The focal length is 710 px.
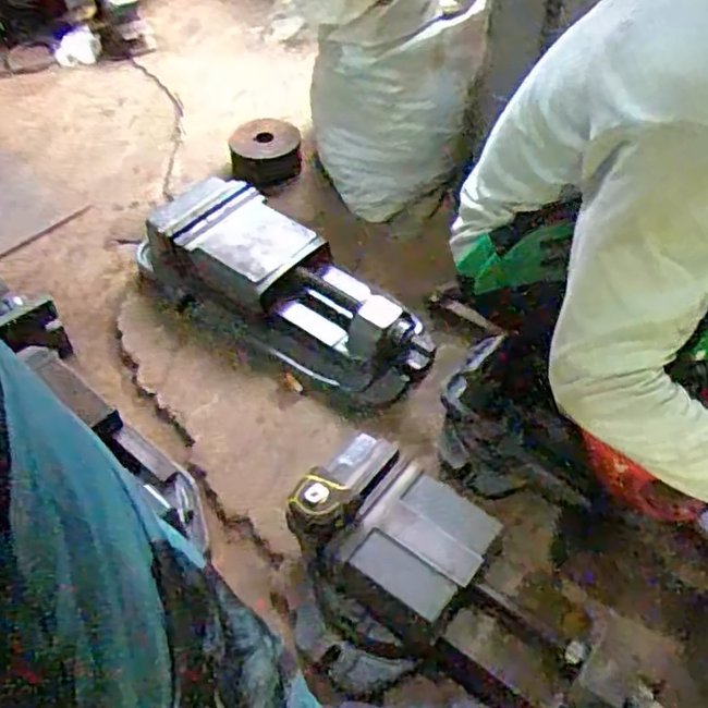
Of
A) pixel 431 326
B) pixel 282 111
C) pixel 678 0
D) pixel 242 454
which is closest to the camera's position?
pixel 678 0

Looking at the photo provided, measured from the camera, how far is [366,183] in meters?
1.53

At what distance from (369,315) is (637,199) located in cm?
61.6

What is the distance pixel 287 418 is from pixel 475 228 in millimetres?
499

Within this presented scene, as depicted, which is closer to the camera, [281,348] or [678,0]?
[678,0]

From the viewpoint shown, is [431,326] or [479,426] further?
[431,326]

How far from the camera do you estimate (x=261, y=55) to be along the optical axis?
84.17 inches

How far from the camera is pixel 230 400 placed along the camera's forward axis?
4.138 ft

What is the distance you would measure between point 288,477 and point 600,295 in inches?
23.39

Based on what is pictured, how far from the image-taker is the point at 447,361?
4.139ft

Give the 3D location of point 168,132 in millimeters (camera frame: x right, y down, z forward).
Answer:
(-457, -545, 1738)

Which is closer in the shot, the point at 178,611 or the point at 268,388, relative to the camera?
the point at 178,611

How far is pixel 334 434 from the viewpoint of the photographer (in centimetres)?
116.0

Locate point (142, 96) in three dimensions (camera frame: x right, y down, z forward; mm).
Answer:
(-540, -656, 1801)

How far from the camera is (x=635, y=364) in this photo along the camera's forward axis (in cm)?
65.9

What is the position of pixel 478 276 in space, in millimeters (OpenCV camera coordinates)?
(156, -97, 882)

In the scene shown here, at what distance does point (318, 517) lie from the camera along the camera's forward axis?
33.41 inches

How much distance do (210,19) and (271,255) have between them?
4.725 feet

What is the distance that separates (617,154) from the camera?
62.0 cm

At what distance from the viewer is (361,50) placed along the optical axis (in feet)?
4.36

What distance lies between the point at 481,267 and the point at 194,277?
0.60 m

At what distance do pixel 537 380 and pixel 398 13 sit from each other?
2.317 feet

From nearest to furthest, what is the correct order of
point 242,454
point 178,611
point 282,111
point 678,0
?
point 178,611 < point 678,0 < point 242,454 < point 282,111
